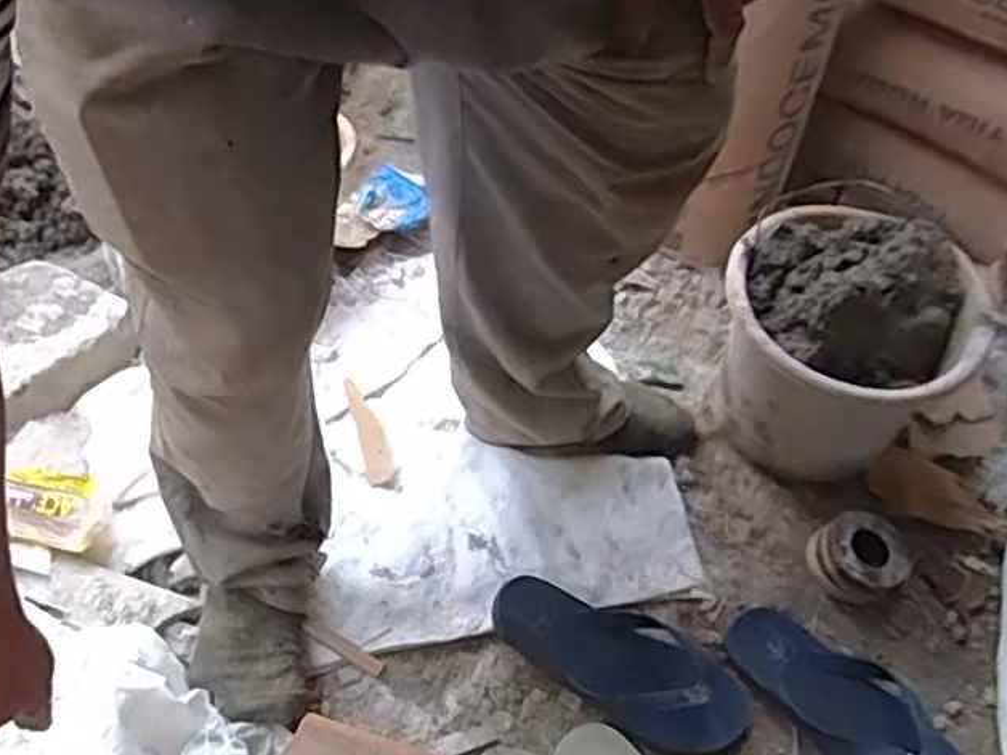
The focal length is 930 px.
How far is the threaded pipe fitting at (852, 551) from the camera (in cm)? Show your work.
Endpoints: (805, 559), (912, 559)
Actual span ≈ 10.8 cm
Apparent span = 912 - 805 = 107 px
Depth = focal length · actual span / apparent span = 930 · 10.8 / 107 = 93.9 cm
